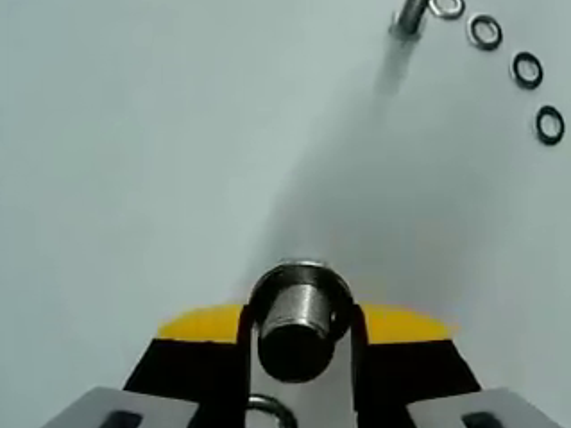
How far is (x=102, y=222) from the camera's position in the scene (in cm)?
16.5

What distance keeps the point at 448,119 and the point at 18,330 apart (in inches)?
9.89

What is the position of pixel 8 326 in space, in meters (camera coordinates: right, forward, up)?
(-0.161, 0.173, -0.076)

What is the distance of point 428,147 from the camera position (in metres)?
0.152

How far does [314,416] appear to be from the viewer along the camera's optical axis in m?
0.158

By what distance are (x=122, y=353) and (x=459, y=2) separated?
0.775 feet

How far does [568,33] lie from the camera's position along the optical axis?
143mm

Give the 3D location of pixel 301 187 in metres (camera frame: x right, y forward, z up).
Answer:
(0.007, 0.157, 0.011)

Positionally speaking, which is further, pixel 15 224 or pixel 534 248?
pixel 15 224

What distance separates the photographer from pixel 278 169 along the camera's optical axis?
0.516 ft

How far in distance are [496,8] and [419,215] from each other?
0.367ft

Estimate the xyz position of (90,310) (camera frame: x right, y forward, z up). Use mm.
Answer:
(-95, 167, -52)

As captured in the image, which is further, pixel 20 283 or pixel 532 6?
pixel 20 283

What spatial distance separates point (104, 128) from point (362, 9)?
135 millimetres

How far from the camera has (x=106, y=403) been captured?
6.1 centimetres

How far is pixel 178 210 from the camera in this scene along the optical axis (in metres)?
0.162

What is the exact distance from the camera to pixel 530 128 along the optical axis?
147mm

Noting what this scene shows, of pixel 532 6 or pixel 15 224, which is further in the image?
pixel 15 224

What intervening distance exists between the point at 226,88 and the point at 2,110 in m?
0.142

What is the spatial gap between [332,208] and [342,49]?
70mm

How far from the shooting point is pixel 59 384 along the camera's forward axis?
0.559 feet
